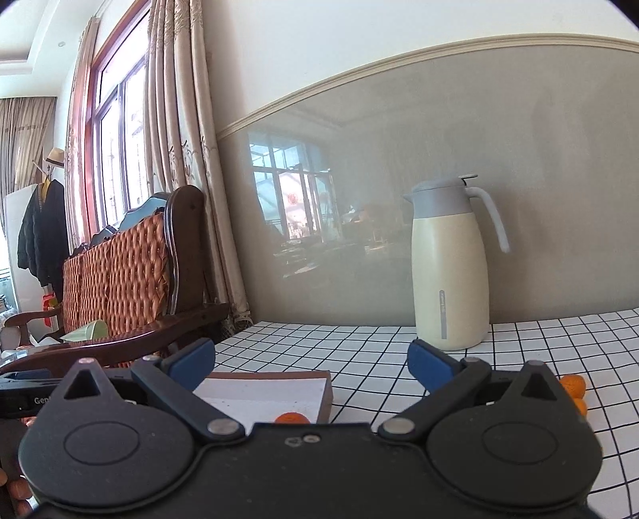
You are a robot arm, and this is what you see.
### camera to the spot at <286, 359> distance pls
Estimated at 52.2 cm.

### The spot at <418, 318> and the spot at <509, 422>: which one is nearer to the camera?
The spot at <509, 422> is closer.

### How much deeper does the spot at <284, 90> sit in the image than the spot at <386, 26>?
Around 17.2 cm deeper.

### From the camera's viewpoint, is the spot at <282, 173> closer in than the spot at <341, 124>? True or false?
False

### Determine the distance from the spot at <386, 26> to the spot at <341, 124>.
Estimated: 27.4 cm.

